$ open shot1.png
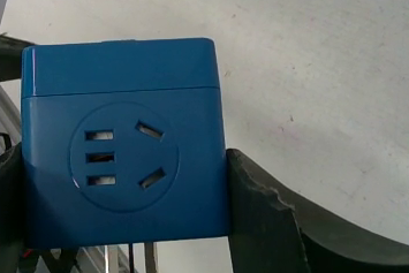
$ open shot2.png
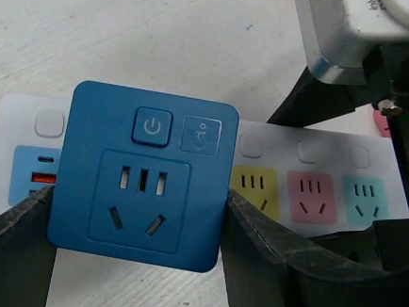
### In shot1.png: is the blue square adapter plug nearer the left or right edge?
left

